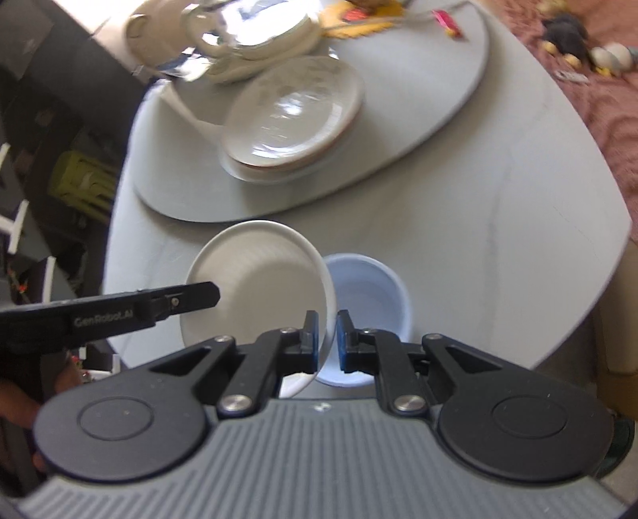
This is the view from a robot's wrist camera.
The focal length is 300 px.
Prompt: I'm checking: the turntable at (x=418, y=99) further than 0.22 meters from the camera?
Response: yes

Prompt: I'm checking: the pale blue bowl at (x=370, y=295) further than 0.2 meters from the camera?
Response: yes

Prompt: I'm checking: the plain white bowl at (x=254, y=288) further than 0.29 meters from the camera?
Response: no

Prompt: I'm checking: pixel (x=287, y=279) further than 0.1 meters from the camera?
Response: yes

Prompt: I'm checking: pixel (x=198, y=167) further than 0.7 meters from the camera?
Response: no

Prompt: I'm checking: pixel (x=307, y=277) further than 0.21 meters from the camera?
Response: no

